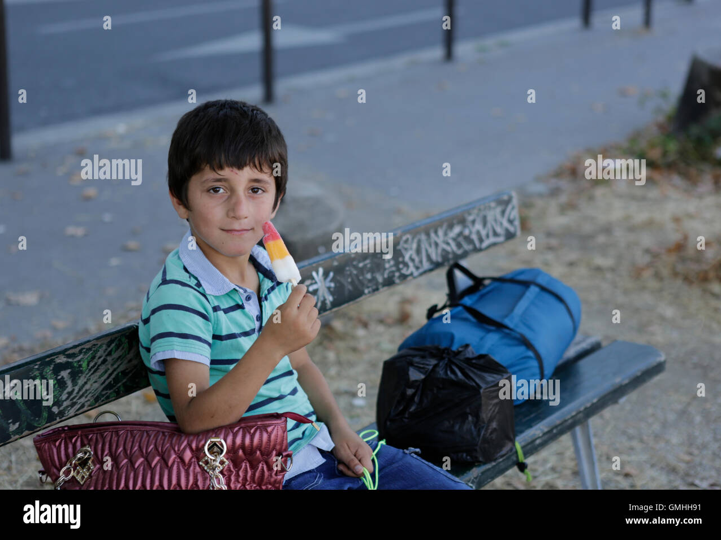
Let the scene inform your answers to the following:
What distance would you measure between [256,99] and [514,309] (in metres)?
5.23

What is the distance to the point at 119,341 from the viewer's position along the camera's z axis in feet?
7.02

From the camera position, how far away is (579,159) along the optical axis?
21.4 feet

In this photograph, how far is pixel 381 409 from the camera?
2.53m

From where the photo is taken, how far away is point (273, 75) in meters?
7.41

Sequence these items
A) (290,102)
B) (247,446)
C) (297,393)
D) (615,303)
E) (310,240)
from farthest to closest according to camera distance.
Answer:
(290,102), (615,303), (310,240), (297,393), (247,446)

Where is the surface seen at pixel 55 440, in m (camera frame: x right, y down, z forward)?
(-0.64, 0.36, 1.82)

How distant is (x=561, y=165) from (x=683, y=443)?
3280 millimetres

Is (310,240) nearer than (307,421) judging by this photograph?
No

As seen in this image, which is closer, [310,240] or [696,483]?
[696,483]

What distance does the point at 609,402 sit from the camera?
2883 mm

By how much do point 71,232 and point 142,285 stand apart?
2.89 feet

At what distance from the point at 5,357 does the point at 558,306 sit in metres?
2.45

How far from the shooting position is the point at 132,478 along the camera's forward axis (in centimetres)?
178

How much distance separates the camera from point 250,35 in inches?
385

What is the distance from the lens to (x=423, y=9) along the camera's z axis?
37.9 feet

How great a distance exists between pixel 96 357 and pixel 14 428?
0.25m

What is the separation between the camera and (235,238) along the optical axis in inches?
77.6

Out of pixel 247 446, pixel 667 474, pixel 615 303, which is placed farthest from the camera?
pixel 615 303

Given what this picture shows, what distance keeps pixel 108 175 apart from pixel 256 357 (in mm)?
4632

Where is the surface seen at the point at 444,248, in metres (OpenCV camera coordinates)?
(0.30, -0.08, 3.06)

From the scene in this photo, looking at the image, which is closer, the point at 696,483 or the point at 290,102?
the point at 696,483

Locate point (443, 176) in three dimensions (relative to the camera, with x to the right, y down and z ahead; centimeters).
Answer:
(59, -67, 619)
